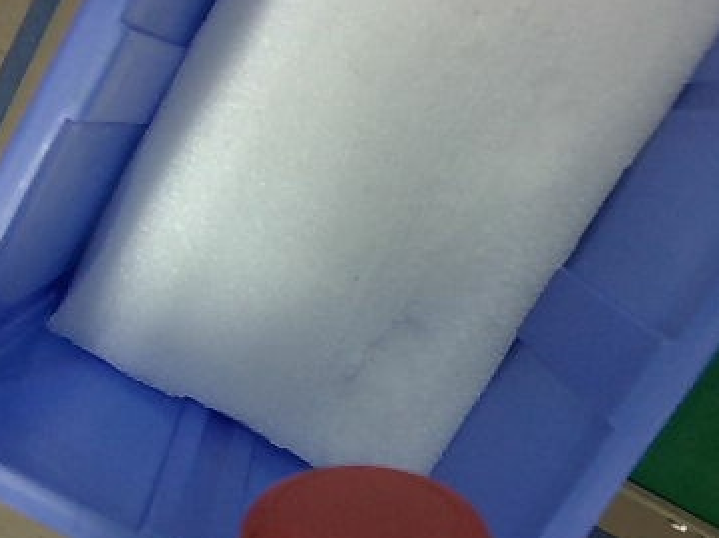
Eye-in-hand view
**Question:** Can you see whether pixel x=327, y=349 or pixel x=542, y=453 is farther from the camera?
**Answer:** pixel x=327, y=349

**Question:** Would you say pixel x=463, y=487 sits under 18 cm away from the camera?
**Answer:** no

**Question:** For this image, determine the depth of pixel x=194, y=395. In centimeters, please.
**Answer:** approx. 33.9 cm

**Question:** How far from the camera would you say pixel x=138, y=441 is (centimeters)?
**Answer:** approx. 30.5 cm

**Question:** What's the range from the camera to pixel x=648, y=8 (centimeters)?
**Answer:** approx. 32.8 cm

**Question:** How far into the scene is pixel x=484, y=214, counting from the camera (centimeters)?
**Answer:** approx. 33.8 cm

